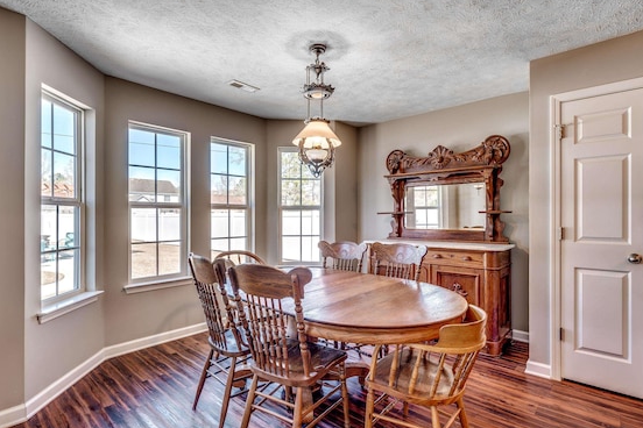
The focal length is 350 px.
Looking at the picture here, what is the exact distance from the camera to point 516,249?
12.0 feet

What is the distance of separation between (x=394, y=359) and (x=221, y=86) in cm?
291

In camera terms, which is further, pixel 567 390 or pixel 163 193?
pixel 163 193

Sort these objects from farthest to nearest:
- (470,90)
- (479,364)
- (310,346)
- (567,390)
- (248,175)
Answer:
1. (248,175)
2. (470,90)
3. (479,364)
4. (567,390)
5. (310,346)

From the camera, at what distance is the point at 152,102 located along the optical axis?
345 centimetres

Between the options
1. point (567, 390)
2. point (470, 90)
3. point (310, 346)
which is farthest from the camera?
point (470, 90)

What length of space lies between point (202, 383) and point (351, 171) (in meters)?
3.40

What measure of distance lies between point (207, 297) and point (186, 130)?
2.23m

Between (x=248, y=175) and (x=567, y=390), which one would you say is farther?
(x=248, y=175)

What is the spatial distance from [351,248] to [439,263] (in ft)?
3.19

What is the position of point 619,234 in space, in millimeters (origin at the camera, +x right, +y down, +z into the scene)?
(2097, 144, 2503)

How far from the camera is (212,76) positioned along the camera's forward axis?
314cm

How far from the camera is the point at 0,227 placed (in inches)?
82.8

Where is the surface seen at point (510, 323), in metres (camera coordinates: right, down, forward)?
(1.93, 1.13, 3.61)

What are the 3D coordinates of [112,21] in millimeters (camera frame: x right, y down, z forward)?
(-1360, -1251, 2244)

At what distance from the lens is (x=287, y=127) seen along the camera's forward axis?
4544 mm

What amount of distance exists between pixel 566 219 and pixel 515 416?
1.49 m

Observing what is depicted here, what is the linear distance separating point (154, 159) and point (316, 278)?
2.11 meters

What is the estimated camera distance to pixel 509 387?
2.60 metres

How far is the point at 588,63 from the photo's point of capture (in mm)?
2626

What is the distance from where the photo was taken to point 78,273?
9.50 ft

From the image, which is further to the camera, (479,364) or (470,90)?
(470,90)

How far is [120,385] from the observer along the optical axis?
103 inches
